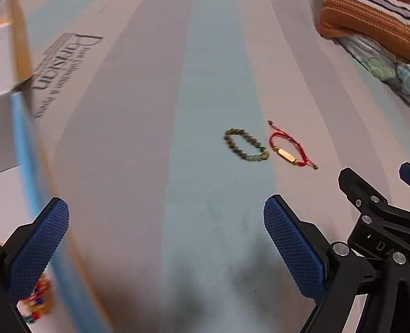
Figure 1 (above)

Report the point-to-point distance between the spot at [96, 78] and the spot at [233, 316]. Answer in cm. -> 40.5
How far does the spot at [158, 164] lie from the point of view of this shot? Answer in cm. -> 30.4
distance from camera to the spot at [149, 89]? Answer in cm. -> 37.3
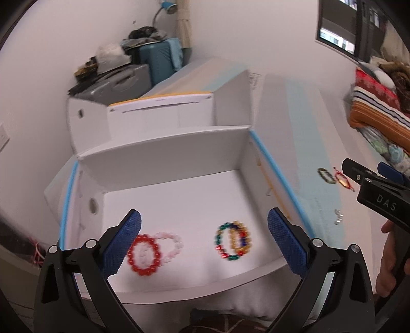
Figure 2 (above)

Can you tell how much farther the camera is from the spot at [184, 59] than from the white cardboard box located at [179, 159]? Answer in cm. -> 82.7
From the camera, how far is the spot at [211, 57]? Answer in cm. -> 104.3
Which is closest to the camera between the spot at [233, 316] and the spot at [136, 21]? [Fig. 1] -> spot at [233, 316]
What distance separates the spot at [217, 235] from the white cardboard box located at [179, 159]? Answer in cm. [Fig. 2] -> 15.9
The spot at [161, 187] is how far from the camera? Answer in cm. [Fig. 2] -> 32.8
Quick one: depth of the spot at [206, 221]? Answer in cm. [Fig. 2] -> 28.4
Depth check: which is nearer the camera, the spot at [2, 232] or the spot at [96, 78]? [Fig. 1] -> spot at [2, 232]
